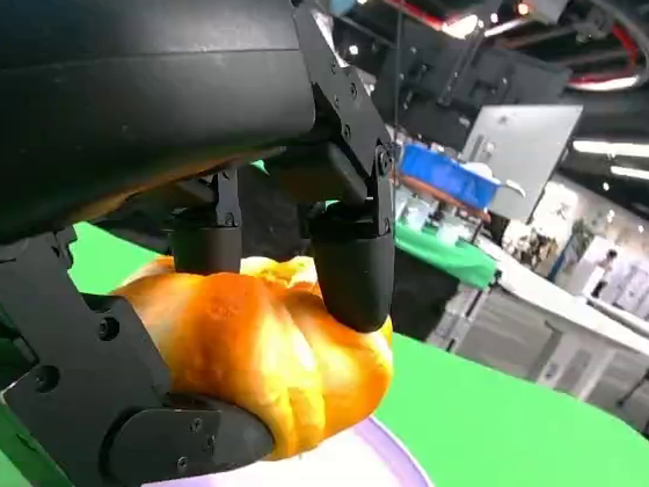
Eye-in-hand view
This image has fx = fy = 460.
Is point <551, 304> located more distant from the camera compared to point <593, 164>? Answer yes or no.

No

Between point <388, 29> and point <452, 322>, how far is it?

Looks like 519 centimetres.

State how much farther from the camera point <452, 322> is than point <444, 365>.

Around 51 centimetres, I think.

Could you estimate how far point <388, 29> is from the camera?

543 centimetres.

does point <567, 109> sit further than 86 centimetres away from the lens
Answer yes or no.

Yes

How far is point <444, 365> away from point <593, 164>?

They're about 615 centimetres apart.

